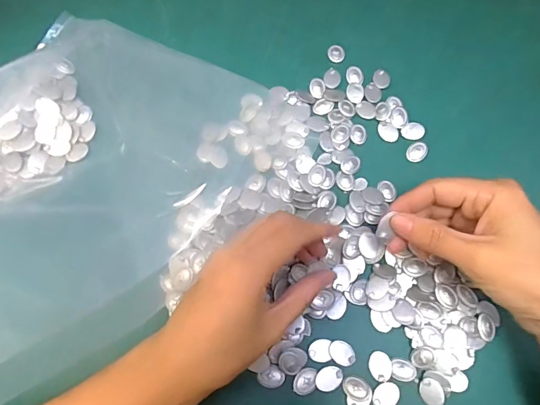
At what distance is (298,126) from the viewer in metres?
0.355

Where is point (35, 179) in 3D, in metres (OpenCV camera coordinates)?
(-0.185, -0.018, 0.342)

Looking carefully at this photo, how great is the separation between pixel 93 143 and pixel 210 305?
0.649ft

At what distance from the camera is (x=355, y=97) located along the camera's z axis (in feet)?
1.196

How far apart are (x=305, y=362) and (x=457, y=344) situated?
0.106 meters

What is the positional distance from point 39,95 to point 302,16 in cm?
24.4

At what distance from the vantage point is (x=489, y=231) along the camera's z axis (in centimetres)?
23.8

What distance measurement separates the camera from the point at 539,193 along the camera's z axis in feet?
1.123

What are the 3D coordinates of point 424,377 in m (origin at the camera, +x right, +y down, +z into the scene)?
(0.105, 0.119, 0.287)

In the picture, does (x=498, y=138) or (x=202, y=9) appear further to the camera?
(x=202, y=9)

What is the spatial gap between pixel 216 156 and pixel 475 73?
9.59 inches

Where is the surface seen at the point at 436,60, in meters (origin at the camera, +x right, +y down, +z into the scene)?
(0.152, -0.129, 0.383)

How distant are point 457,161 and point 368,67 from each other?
113 millimetres

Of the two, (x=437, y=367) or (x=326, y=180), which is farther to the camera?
(x=326, y=180)

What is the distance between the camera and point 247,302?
229 mm

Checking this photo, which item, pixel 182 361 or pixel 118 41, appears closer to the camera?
pixel 182 361

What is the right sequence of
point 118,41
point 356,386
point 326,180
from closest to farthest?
point 356,386 < point 326,180 < point 118,41

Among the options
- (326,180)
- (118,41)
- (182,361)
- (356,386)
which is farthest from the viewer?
(118,41)

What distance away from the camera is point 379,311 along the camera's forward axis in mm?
304

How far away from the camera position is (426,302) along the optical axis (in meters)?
0.300

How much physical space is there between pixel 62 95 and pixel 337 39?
248 millimetres

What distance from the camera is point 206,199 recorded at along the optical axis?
13.21 inches

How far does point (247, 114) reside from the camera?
0.360 m
